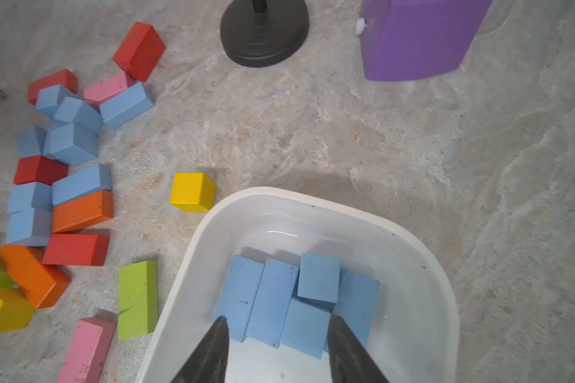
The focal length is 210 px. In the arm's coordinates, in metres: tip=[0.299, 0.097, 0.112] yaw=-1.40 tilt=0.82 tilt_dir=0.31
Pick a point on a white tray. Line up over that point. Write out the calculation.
White tray: pixel (264, 222)
Going straight down, the gripper lands at: (293, 310)
Offset right in the image ~ -0.027 m
Offset up in the image ~ 0.068 m
Image right, in the arm's axes = (cos(yaw), sin(yaw)) = (cos(-1.40), sin(-1.40)) = (0.170, -0.985)
Image up, in the arm's axes = (-sin(yaw), cos(yaw)) = (0.985, 0.170)
Move = offset right * image right + offset up * image up = -0.027 * (0.170, -0.985) + 0.068 * (0.985, 0.170) = (0.062, 0.038) m
Goal = tip + move = (0.299, 0.097) + (0.062, 0.038) = (0.361, 0.135) m
Length of the move = sqrt(0.062**2 + 0.038**2) = 0.073 m
Lined up already (within 0.02 m)? 0.073 >= 0.02, so no
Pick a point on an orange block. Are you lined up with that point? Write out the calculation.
Orange block: pixel (88, 210)
Going straight down, the gripper lands at: (293, 310)
Offset right in the image ~ -0.224 m
Offset up in the image ~ 0.087 m
Image right, in the arm's axes = (cos(yaw), sin(yaw)) = (cos(-1.40), sin(-1.40)) = (0.170, -0.985)
Image up, in the arm's axes = (-sin(yaw), cos(yaw)) = (0.985, 0.170)
Move = offset right * image right + offset up * image up = -0.224 * (0.170, -0.985) + 0.087 * (0.985, 0.170) = (0.048, 0.235) m
Goal = tip + move = (0.299, 0.097) + (0.048, 0.235) = (0.347, 0.332) m
Length of the move = sqrt(0.048**2 + 0.235**2) = 0.240 m
Lined up (within 0.02 m)? 0.240 >= 0.02, so no
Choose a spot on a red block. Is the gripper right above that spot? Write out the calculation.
Red block: pixel (141, 49)
Going straight down, the gripper lands at: (293, 310)
Offset right in the image ~ -0.191 m
Offset up in the image ~ 0.284 m
Image right, in the arm's axes = (cos(yaw), sin(yaw)) = (cos(-1.40), sin(-1.40)) = (0.170, -0.985)
Image up, in the arm's axes = (-sin(yaw), cos(yaw)) = (0.985, 0.170)
Move = offset right * image right + offset up * image up = -0.191 * (0.170, -0.985) + 0.284 * (0.985, 0.170) = (0.247, 0.236) m
Goal = tip + move = (0.299, 0.097) + (0.247, 0.236) = (0.546, 0.333) m
Length of the move = sqrt(0.247**2 + 0.236**2) = 0.342 m
Lined up (within 0.02 m)? 0.342 >= 0.02, so no
